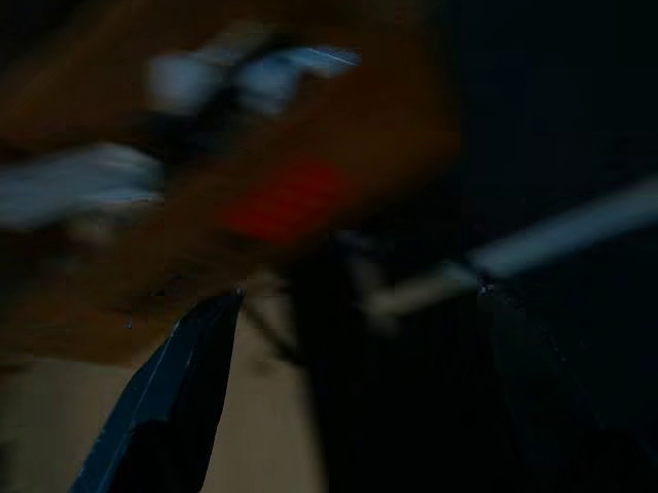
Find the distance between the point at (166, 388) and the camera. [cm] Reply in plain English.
I'd estimate 7.1 cm.
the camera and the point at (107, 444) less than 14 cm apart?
Yes.
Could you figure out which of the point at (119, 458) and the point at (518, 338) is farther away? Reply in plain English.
The point at (518, 338) is further away.
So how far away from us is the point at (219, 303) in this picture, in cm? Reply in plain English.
It's about 9.3 cm away.
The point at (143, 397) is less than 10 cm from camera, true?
Yes.
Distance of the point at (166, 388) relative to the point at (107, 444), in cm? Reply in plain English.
1.1 cm or so.
